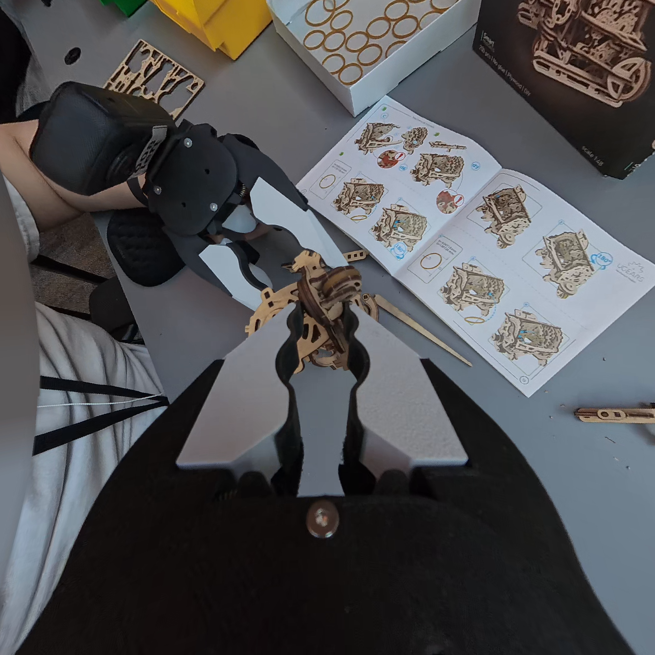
Depth order question: does the surface at (412, 440) come after the surface at (645, 491) going away from the camera?
A. No B. Yes
A.
Depth of the surface at (287, 110) from the viewer?
A. 33 centimeters B. 63 centimeters
A.
Is the separation between the surface at (581, 313) and the camera under 9.8 centimeters?
A. Yes B. No
B.
Let me know the depth of the surface at (632, 333).
A. 9 centimeters B. 21 centimeters C. 6 centimeters D. 14 centimeters
B.
What depth does the camera see the surface at (596, 570) at?
A. 19 centimeters B. 34 centimeters C. 58 centimeters
A.
distance camera the surface at (644, 390)
A. 36 centimeters B. 12 centimeters C. 20 centimeters
C.
Roughly how far is the surface at (596, 570) from the surface at (412, 440) in the actual scene?
A. 25 centimeters B. 40 centimeters
A.
